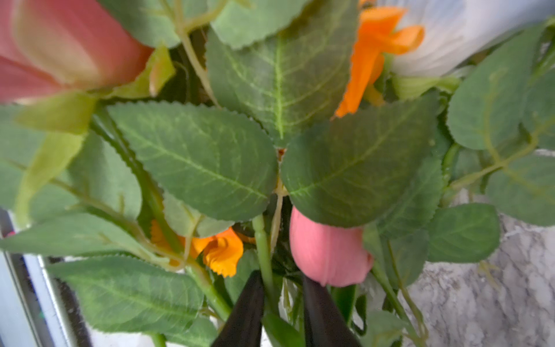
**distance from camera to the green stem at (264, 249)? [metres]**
0.088 m

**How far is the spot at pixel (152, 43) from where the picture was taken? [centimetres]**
6.1 cm

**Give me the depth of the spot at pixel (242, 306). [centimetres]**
7.0 cm

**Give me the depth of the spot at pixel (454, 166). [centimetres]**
11.0 cm

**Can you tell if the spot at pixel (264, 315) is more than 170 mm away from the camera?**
Nope

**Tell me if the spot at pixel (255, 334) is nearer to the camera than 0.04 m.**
Nope

